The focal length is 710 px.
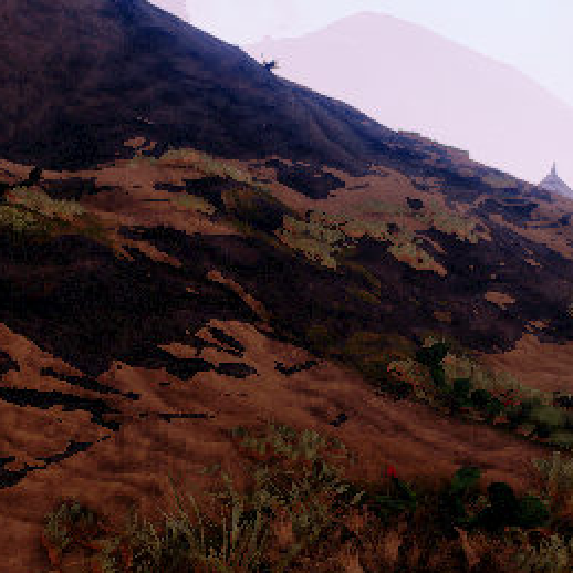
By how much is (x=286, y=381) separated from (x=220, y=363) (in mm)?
568

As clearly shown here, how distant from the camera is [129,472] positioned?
366cm

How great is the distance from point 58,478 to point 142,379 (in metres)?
1.47

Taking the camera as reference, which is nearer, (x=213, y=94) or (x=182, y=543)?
(x=182, y=543)

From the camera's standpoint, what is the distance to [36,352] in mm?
4449

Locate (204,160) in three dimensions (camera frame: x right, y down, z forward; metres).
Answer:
(-1.30, -1.78, 11.30)

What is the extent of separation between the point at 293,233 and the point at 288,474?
6.40 meters

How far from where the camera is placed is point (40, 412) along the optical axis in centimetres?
389

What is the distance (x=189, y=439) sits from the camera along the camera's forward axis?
4183 millimetres

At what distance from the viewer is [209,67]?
18046 mm

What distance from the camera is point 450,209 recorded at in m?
15.2

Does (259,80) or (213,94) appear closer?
(213,94)

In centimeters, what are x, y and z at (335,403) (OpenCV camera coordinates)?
(37, 95, 558)

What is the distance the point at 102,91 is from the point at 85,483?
13231 mm

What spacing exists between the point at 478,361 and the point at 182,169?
491 cm

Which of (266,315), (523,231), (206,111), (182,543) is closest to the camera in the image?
(182,543)

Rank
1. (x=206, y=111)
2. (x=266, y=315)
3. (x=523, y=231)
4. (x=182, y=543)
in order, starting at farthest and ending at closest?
1. (x=523, y=231)
2. (x=206, y=111)
3. (x=266, y=315)
4. (x=182, y=543)

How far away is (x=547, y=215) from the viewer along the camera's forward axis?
19544 mm

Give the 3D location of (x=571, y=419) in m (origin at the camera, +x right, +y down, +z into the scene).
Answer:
(2.38, 1.16, 6.10)

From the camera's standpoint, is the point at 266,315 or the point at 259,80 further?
the point at 259,80

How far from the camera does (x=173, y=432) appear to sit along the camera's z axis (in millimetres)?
4217

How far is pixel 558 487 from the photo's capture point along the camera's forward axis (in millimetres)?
4207

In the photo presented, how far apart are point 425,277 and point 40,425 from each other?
8032 mm
